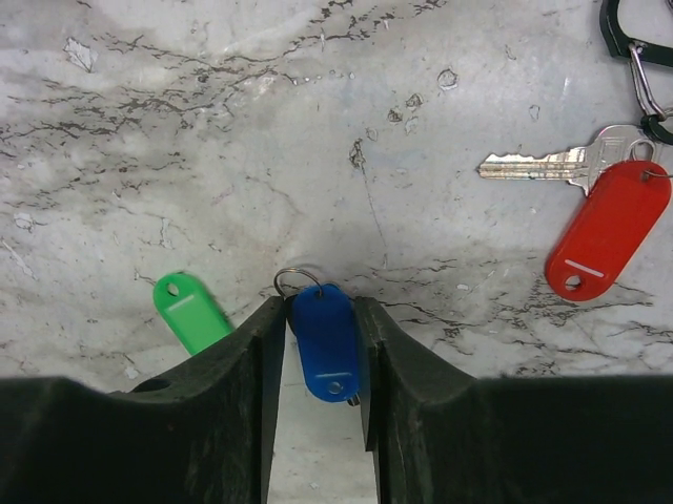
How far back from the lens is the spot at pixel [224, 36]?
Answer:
about 130 millimeters
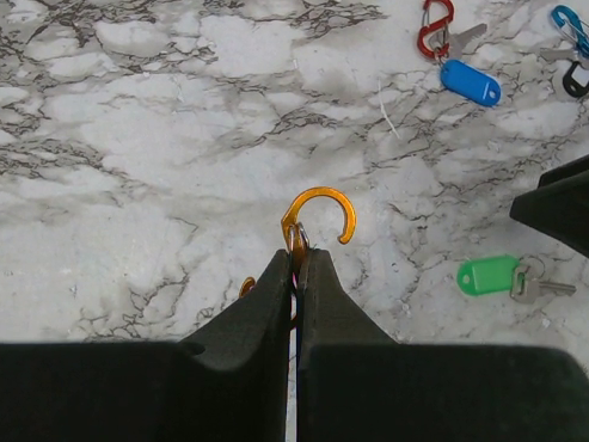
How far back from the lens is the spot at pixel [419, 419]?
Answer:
about 31 millimeters
